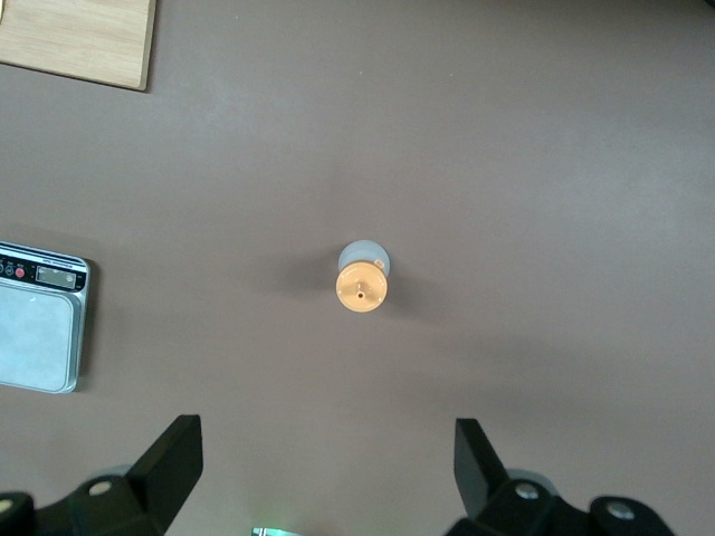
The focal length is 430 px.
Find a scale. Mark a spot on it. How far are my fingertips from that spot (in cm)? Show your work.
Where the fingertips would meet: at (331, 427), depth ≈ 16.4 cm
Scale: at (43, 284), depth ≈ 59.4 cm
Ahead = object depth - fingertip depth = 59.4 - 16.4 = 43.0 cm
Right of the fingertips ≈ -43.0 cm
Down from the fingertips ≈ -4.0 cm
Straight-line distance = √(ahead² + right² + down²) = √(43.0² + (-43.0)² + (-4.0)²) = 60.9 cm
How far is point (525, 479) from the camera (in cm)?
10.9
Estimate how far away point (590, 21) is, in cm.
54.7
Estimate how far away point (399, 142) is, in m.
0.577
